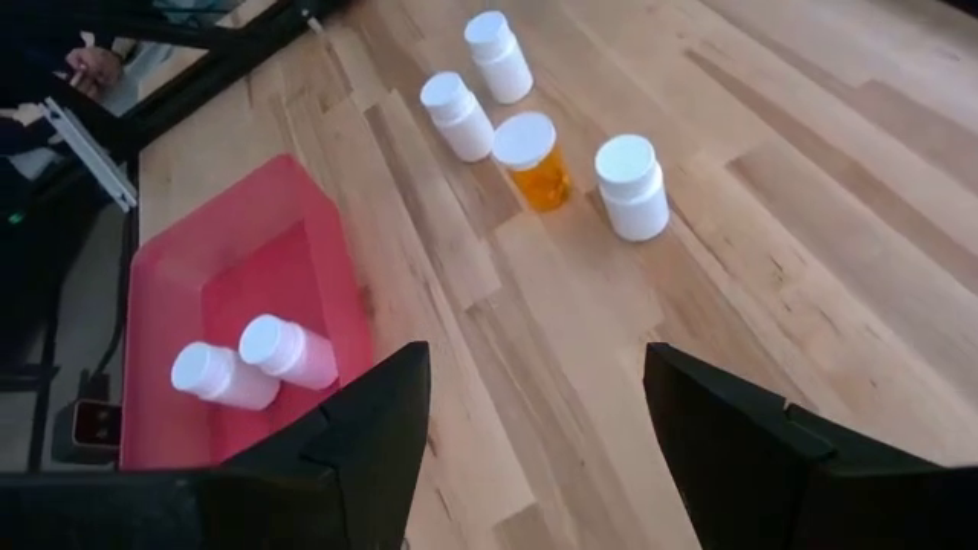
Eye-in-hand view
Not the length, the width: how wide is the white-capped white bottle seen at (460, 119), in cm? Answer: Maybe 3.8 centimetres.
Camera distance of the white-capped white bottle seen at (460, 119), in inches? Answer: I'd estimate 15.5 inches.
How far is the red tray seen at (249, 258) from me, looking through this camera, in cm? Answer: About 49.6 centimetres.
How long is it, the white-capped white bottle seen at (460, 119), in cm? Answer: 7.7 centimetres, roughly.
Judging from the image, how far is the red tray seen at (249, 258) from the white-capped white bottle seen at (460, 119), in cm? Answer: Roughly 26.5 centimetres.
